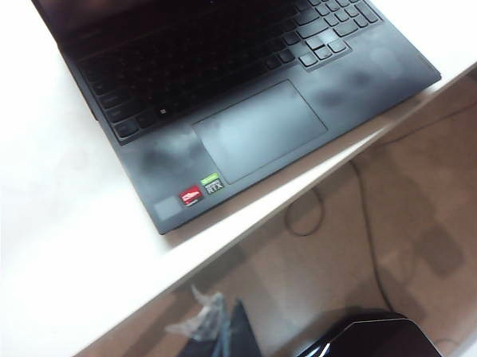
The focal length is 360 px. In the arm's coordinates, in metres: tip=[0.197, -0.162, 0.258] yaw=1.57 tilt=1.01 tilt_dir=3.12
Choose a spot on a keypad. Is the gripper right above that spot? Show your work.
Keypad: at (331, 14)
Where the gripper would land: (240, 349)
Offset right in the picture ≈ 0.095 m
Offset up in the picture ≈ 0.370 m
Picture right, in the arm's axes = (cos(yaw), sin(yaw)) = (cos(1.57), sin(1.57)) = (0.001, 1.000)
Picture up, in the arm's axes = (-sin(yaw), cos(yaw)) = (-1.000, 0.001)
Move = offset right × picture right + offset up × picture up = 0.095 × (0.001, 1.000) + 0.370 × (-1.000, 0.001) = (-0.370, 0.095) m
Goal = tip + move = (0.197, -0.162) + (-0.370, 0.095) = (-0.173, -0.067) m
Distance to move = √((-0.370)² + 0.095²) = 0.382 m
Lined up (within 0.02 m)? 0.382 ≥ 0.02, so no
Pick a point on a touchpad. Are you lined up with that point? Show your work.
Touchpad: at (259, 130)
Where the gripper would land: (240, 349)
Offset right in the picture ≈ 0.010 m
Offset up in the picture ≈ 0.200 m
Picture right, in the arm's axes = (cos(yaw), sin(yaw)) = (cos(1.57), sin(1.57)) = (0.001, 1.000)
Picture up, in the arm's axes = (-sin(yaw), cos(yaw)) = (-1.000, 0.001)
Move = offset right × picture right + offset up × picture up = 0.010 × (0.001, 1.000) + 0.200 × (-1.000, 0.001) = (-0.200, 0.010) m
Goal = tip + move = (0.197, -0.162) + (-0.200, 0.010) = (-0.003, -0.152) m
Distance to move = √((-0.200)² + 0.010²) = 0.200 m
Lined up (within 0.02 m)? 0.200 ≥ 0.02, so no
